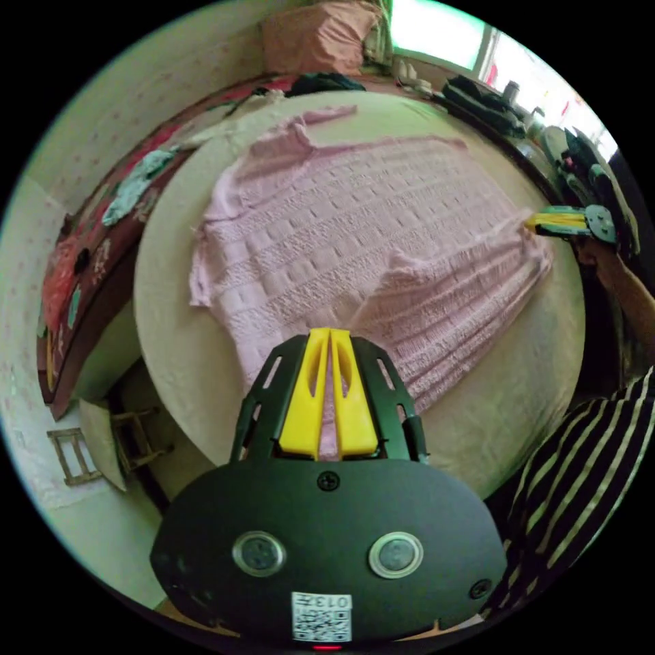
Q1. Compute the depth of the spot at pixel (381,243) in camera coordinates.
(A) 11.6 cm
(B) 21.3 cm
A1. B

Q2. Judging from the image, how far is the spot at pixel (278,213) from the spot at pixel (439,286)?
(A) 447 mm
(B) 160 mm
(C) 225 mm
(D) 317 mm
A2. C

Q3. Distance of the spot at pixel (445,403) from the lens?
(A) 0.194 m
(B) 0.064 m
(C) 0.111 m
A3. A

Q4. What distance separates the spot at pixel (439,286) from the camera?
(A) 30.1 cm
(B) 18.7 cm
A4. B

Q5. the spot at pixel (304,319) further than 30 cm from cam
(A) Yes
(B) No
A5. B

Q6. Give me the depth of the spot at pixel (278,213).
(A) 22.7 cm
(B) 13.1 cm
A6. A

